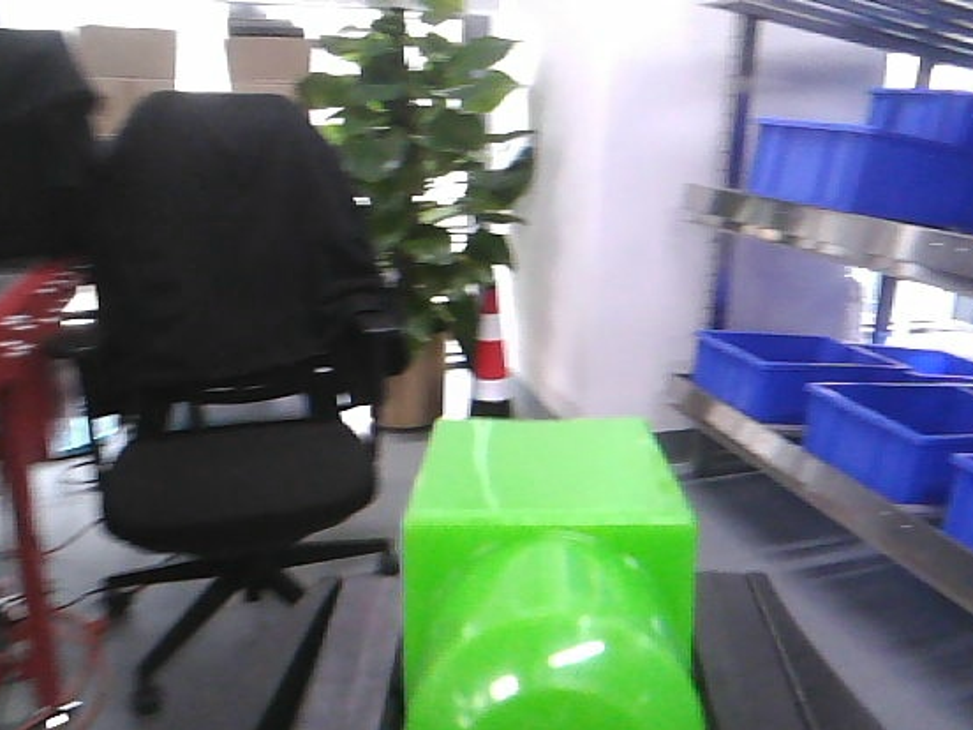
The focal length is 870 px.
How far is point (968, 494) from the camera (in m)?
1.555
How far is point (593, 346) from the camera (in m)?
2.399
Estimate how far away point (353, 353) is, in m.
1.824
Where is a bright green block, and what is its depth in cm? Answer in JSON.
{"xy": [549, 655], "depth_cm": 7.6}
